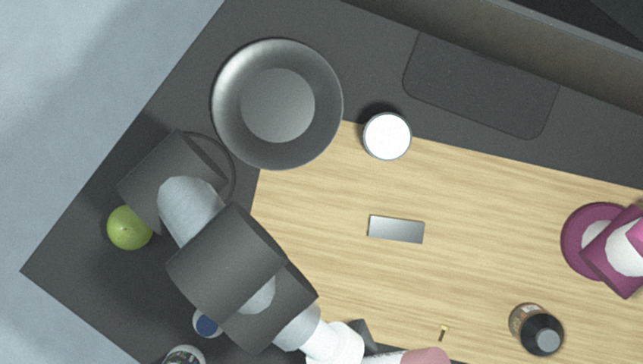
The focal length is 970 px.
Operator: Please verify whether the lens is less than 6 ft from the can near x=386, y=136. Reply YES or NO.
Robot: YES
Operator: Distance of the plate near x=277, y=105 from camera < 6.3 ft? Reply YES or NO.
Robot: YES
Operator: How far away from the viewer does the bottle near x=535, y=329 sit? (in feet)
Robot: 4.4 ft
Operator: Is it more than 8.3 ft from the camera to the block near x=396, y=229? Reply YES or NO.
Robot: NO
